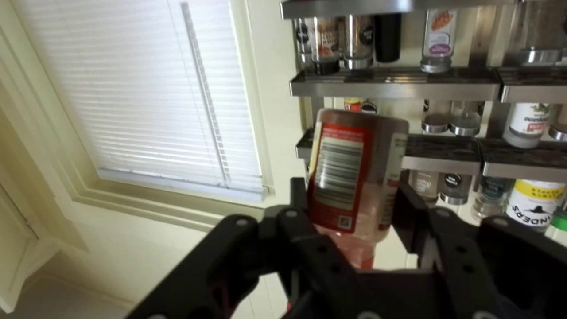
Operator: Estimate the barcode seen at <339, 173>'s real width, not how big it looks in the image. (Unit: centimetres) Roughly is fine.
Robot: 2
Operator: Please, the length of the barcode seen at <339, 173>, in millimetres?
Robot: 30
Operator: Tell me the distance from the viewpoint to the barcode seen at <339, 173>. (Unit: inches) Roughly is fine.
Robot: 6
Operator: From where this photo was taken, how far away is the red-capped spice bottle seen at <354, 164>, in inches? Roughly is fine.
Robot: 6
